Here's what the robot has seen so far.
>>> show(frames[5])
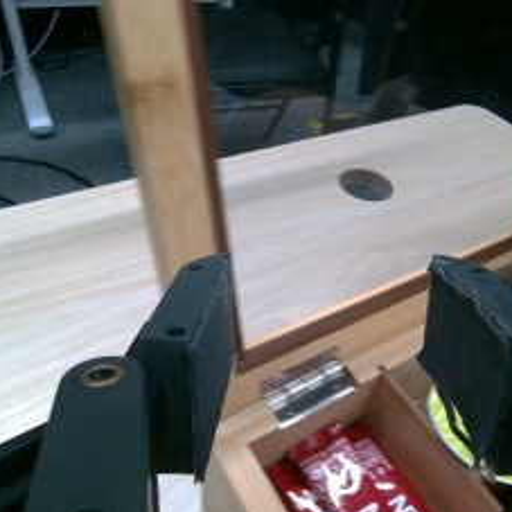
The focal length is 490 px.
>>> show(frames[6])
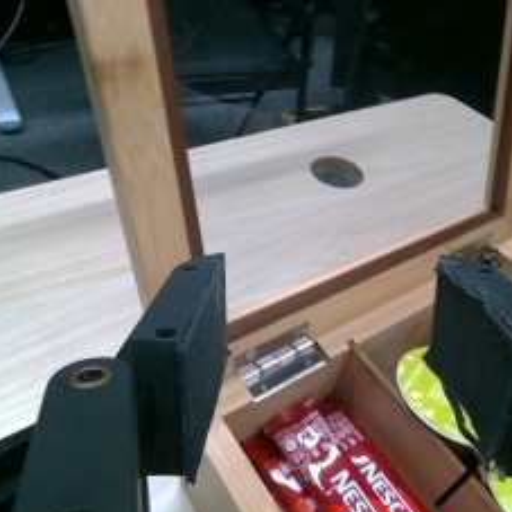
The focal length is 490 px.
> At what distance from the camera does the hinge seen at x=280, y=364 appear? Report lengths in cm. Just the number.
20.7
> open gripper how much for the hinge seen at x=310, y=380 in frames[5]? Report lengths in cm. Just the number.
1.9
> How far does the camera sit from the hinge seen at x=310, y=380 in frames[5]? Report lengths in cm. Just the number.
20.2
